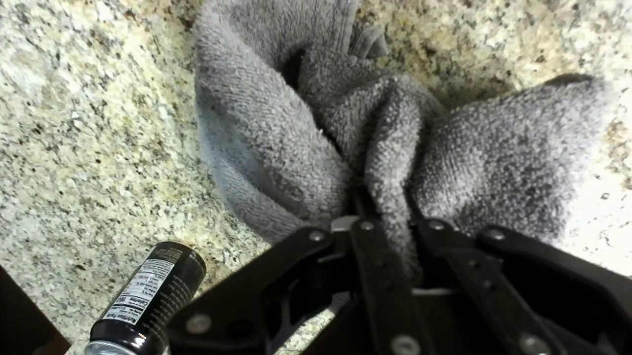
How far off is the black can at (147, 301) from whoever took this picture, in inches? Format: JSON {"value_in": 13.1}
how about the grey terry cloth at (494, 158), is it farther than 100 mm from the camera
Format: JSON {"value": true}
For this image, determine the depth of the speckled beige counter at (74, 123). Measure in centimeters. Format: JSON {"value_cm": 33.6}
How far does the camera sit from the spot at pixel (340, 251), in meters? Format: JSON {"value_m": 0.122}
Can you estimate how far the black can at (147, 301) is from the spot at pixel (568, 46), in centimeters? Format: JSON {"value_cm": 39.2}
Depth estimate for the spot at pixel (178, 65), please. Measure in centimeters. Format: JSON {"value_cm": 29.0}
